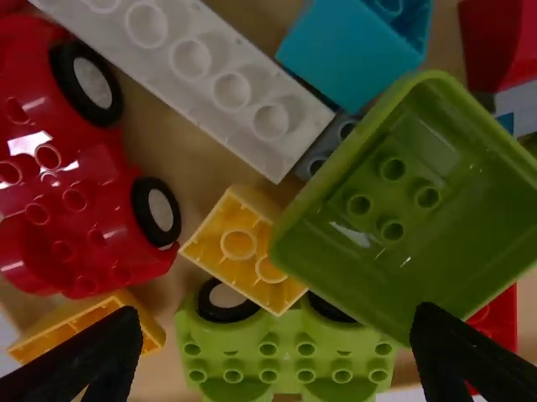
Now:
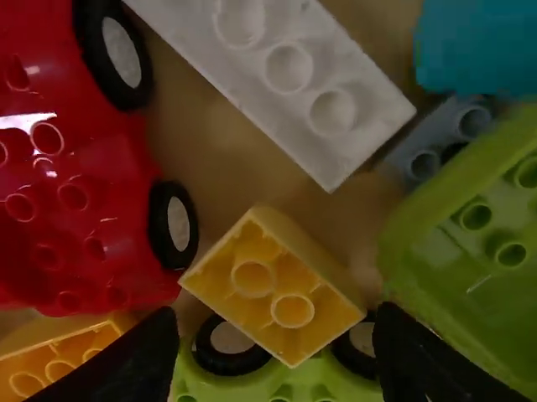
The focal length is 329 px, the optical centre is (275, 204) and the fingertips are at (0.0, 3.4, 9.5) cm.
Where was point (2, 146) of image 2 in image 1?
[15, 168]
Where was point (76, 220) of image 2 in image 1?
[80, 218]
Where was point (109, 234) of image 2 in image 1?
[106, 225]
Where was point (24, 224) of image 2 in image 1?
[42, 227]
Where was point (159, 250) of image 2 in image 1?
[148, 233]
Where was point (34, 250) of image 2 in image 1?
[53, 246]
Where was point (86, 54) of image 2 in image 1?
[63, 86]
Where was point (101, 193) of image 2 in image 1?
[94, 193]
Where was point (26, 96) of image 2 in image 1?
[27, 127]
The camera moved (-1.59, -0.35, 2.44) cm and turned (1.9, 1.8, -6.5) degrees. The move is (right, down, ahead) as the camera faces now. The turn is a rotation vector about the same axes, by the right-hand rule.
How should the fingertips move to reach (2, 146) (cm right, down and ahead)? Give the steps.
Same point in image 1: (15, 168)
Lens distortion: small, but the shift is too small to rely on once the turn is undone
Estimated depth ≈ 8.3 cm
Right of the camera = (x − centre x) × depth ÷ focal length = (2 − 275) × 8.3 ÷ 329 = -6.9 cm
Down from the camera = (y − centre y) × depth ÷ focal length = (146 − 204) × 8.3 ÷ 329 = -1.5 cm
From the fingertips = (right, down, depth) − fingertips = (-6.9, -1.5, 8.3) − (0.0, 3.4, 9.5) = (-6.9, -4.9, -1.2) cm
Is that point where the fingertips would close? no
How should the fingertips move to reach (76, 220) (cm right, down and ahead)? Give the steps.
Same point in image 1: (80, 218)
Lens distortion: small
Without the rotation = (80, 218) rotated by (-1.9, -1.8, 6.5) degrees = (65, 206)
Disparity in y = 206 − 220 = -14 px
Pixels from centre = 206 − 204 = 2 px
Depth = (focal length × move down − pixels from centre × move ahead) ÷ disparity = (329 × (-0.35) − 2 × 2.44) ÷ (-14) = (-115.15 − 4.88) ÷ (-14) = -120.03 ÷ (-14) = 8.6 cm
Right of the camera = (x − centre x) × depth ÷ focal length = (76 − 275) × 8.6 ÷ 329 = -5.2 cm
Down from the camera = (y − centre y) × depth ÷ focal length = (220 − 204) × 8.6 ÷ 329 = 0.4 cm
From the fingertips = (right, down, depth) − fingertips = (-5.2, 0.4, 8.6) − (0.0, 3.4, 9.5) = (-5.2, -3.0, -0.9) cm
Is that point where the fingertips would close? no
